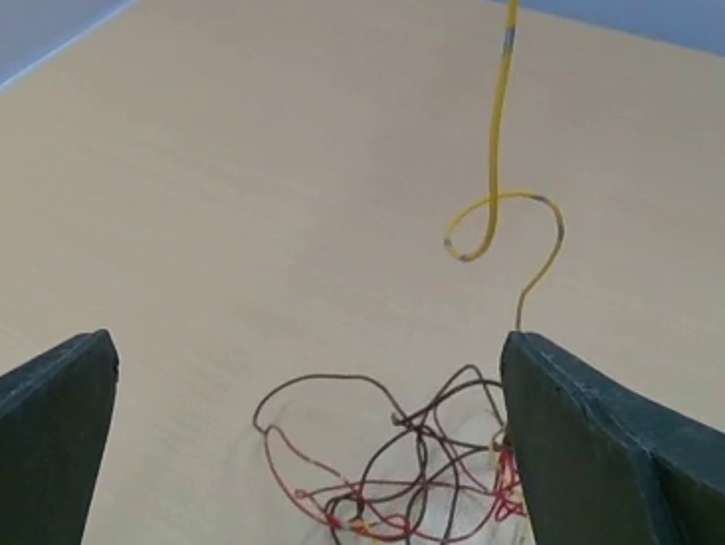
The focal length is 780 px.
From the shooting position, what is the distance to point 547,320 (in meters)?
0.433

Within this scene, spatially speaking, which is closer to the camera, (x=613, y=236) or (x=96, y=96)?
(x=613, y=236)

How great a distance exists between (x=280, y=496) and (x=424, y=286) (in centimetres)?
15.1

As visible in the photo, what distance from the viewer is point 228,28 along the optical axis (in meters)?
0.655

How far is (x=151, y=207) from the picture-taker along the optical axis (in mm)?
500

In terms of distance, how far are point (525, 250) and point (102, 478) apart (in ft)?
0.884

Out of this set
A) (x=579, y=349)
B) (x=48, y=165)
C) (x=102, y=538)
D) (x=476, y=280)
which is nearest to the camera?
(x=102, y=538)

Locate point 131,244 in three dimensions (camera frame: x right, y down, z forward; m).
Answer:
(-0.143, -0.017, 0.475)

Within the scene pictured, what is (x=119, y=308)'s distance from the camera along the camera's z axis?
440 mm

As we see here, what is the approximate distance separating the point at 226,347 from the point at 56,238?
14.6 centimetres

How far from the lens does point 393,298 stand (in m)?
0.444

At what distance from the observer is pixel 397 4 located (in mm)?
678

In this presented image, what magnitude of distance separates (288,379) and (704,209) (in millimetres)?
286

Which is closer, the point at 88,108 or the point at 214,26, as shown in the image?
the point at 88,108

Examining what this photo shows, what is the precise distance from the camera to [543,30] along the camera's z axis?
64.6 cm

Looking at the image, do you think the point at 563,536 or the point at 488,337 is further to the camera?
the point at 488,337

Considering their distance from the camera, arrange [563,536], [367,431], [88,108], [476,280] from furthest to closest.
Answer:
1. [88,108]
2. [476,280]
3. [367,431]
4. [563,536]

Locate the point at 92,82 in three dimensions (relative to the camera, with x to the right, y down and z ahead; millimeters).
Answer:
(-213, -150, 601)

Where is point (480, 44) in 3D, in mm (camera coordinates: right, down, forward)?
(96, -186, 632)

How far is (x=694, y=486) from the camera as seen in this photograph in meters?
0.077

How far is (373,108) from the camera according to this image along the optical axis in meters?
0.573

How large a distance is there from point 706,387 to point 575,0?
0.397m

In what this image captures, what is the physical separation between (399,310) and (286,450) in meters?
0.107
